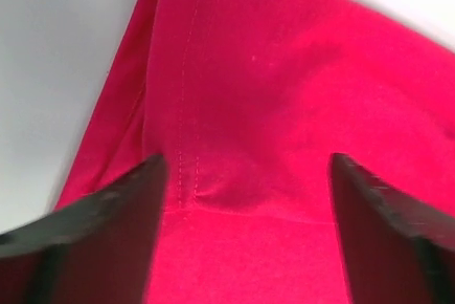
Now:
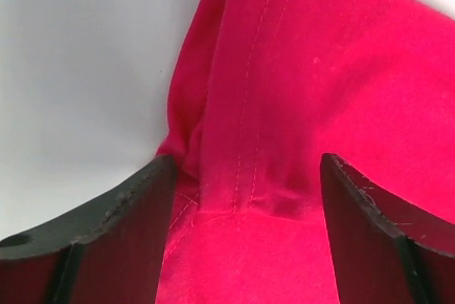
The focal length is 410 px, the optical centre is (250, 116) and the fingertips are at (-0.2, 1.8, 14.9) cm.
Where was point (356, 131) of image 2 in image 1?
[299, 124]
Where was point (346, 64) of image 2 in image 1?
[284, 60]
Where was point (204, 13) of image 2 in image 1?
[141, 16]
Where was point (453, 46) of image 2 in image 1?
[386, 40]
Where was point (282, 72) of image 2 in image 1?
[221, 70]
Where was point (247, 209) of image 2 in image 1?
[192, 204]
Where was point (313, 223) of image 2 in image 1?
[263, 216]
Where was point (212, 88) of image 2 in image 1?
[149, 88]
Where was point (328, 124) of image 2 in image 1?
[271, 118]
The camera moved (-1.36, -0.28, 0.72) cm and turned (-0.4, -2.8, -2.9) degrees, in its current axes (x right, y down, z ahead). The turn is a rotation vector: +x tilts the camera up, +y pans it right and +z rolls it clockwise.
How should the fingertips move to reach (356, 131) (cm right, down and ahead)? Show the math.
Same point in image 1: (299, 124)
Lens distortion: small
With the camera's turn undone = (299, 124) rotated by (0.4, 2.8, 2.9) degrees = (319, 124)
Parallax in x = 319 − 356 = -37 px
Pixels from centre = 319 − 250 = 69 px
Depth = (focal length × move right − pixels from centre × move ahead) ÷ parallax = (410 × (-1.36) − 69 × 0.72) ÷ (-37) = (-557.6 − 49.68) ÷ (-37) = -607.28 ÷ (-37) = 16.4 cm
Right of the camera = (x − centre x) × depth ÷ focal length = (356 − 250) × 16.4 ÷ 410 = 4.2 cm
Down from the camera = (y − centre y) × depth ÷ focal length = (131 − 116) × 16.4 ÷ 410 = 0.6 cm
Offset = (right, down, depth) − fingertips = (4.2, 0.6, 16.4) − (-0.2, 1.8, 14.9) = (4.4, -1.2, 1.5) cm
Between the fingers? no
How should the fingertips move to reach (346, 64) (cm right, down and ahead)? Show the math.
Same point in image 1: (284, 60)
Lens distortion: small
With the camera's turn undone = (284, 60) rotated by (0.4, 2.8, 2.9) degrees = (307, 59)
Parallax in x = 307 − 346 = -39 px
Pixels from centre = 307 − 250 = 57 px
Depth = (focal length × move right − pixels from centre × move ahead) ÷ parallax = (410 × (-1.36) − 57 × 0.72) ÷ (-39) = (-557.6 − 41.04) ÷ (-39) = -598.64 ÷ (-39) = 15.3 cm
Right of the camera = (x − centre x) × depth ÷ focal length = (346 − 250) × 15.3 ÷ 410 = 3.6 cm
Down from the camera = (y − centre y) × depth ÷ focal length = (64 − 116) × 15.3 ÷ 410 = -1.9 cm
Offset = (right, down, depth) − fingertips = (3.6, -1.9, 15.3) − (-0.2, 1.8, 14.9) = (3.8, -3.7, 0.4) cm
Between the fingers? no
